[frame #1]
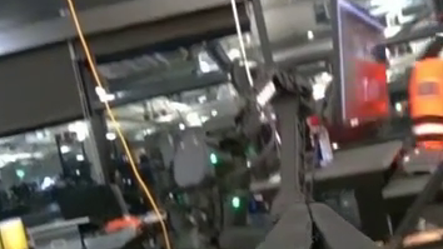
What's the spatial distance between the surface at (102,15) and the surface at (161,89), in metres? Roughly 0.74 meters.
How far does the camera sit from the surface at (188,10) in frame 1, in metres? Roughly 3.35 meters.
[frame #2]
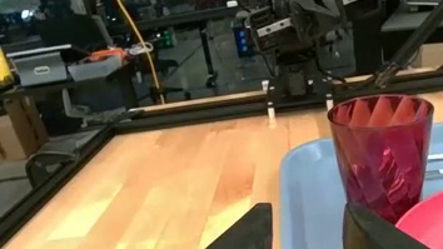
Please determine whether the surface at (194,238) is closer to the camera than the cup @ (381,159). Nope.
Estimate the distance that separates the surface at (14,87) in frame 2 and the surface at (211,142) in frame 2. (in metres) Roughly 1.72 meters.
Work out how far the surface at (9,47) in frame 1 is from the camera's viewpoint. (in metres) Roughly 3.50 meters.
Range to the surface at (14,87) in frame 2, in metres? Roughly 2.10 meters.
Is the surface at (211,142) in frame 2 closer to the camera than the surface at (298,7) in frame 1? Yep.
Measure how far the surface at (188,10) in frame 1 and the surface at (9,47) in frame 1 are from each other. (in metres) Roughly 1.47 meters.
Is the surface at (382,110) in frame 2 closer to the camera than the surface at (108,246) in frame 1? Yep.
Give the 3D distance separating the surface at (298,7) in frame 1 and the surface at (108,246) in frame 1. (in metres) Roughly 2.43 meters.
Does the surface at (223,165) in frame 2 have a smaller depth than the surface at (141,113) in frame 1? Yep.
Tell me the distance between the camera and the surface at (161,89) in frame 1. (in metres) Roughly 3.63 meters.
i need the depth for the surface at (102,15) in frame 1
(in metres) Roughly 3.42 meters.
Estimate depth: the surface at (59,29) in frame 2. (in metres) Roughly 2.98 meters.
